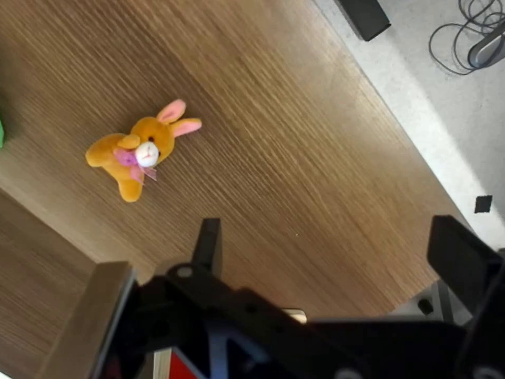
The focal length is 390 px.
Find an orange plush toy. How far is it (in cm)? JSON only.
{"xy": [127, 154], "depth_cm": 28.2}
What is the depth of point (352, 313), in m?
0.406
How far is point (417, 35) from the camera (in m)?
1.007
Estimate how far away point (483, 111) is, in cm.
108.6
